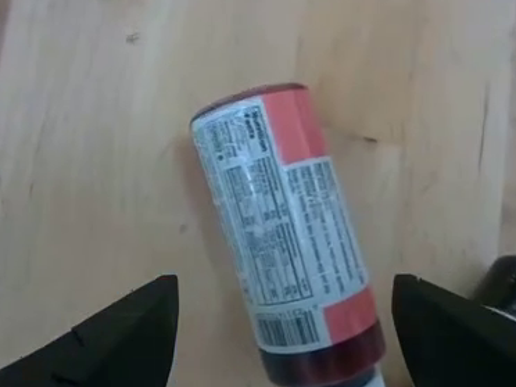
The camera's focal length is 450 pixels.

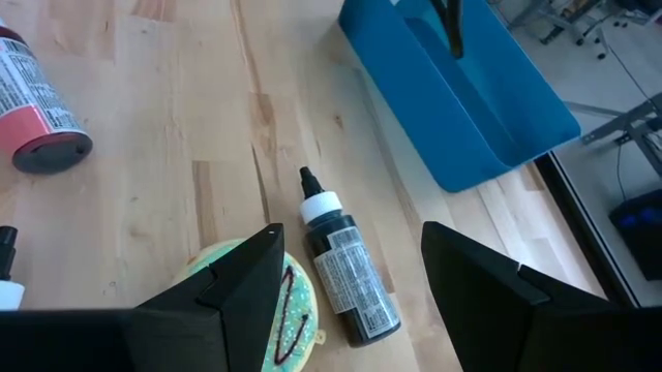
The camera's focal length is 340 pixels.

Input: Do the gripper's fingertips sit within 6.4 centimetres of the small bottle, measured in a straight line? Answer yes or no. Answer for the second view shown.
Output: no
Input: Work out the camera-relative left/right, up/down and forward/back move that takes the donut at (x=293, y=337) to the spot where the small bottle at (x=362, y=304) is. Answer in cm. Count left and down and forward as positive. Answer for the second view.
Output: -3.8, -0.9, 2.2
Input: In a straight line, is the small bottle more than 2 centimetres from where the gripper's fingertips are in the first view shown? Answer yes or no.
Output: no
